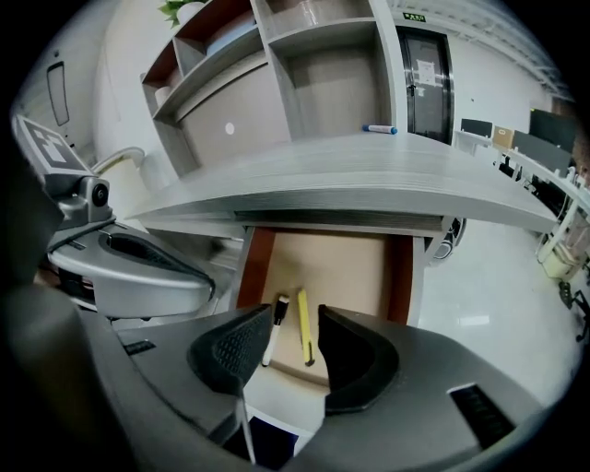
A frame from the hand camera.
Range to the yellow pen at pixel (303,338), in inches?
I'd estimate 6.1 inches.
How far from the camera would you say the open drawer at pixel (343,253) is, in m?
The depth is 0.176 metres.
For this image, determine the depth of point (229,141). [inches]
The camera is 19.4 inches from point (229,141).
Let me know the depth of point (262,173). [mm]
The camera is 103 millimetres from point (262,173).
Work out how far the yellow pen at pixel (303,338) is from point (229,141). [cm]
Approximately 69.5 centimetres.
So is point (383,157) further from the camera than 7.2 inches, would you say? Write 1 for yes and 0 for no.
0
